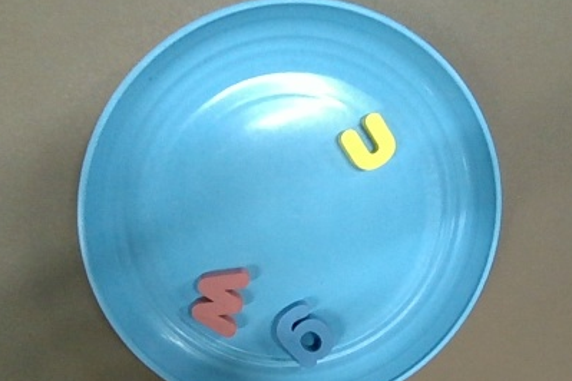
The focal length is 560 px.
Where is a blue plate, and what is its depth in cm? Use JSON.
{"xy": [220, 168], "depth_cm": 26.6}
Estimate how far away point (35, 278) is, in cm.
26.7
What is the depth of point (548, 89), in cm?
29.0
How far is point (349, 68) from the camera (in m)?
0.263
